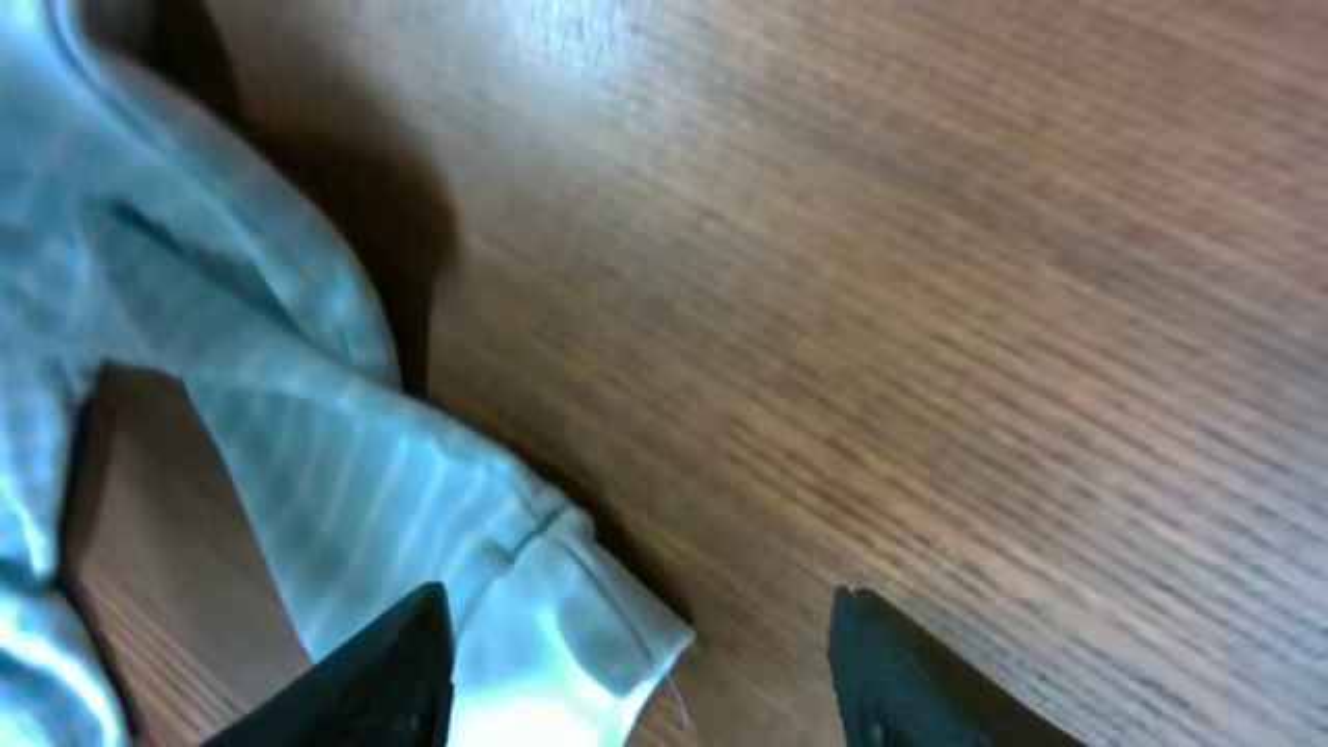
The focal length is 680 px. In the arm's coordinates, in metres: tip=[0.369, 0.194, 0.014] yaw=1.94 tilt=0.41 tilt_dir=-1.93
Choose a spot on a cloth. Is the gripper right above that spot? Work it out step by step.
Cloth: pixel (181, 272)
Spot straight below the gripper: (703, 544)
Gap right in the picture: about -0.111 m
Gap up in the picture: about 0.047 m
Picture right, in the arm's axes = (cos(yaw), sin(yaw)) = (cos(1.94), sin(1.94)) = (-0.361, 0.933)
Picture up, in the arm's axes = (-sin(yaw), cos(yaw)) = (-0.933, -0.361)
Move = gap right * picture right + gap up * picture up = -0.111 * (-0.361, 0.933) + 0.047 * (-0.933, -0.361) = (-0.004, -0.121) m
New position = tip + move = (0.369, 0.194) + (-0.004, -0.121) = (0.365, 0.073) m
Distance to move = sqrt((-0.004)^2 + (-0.121)^2) = 0.121 m
Lined up (within 0.02 m)? 0.121 >= 0.02, so no
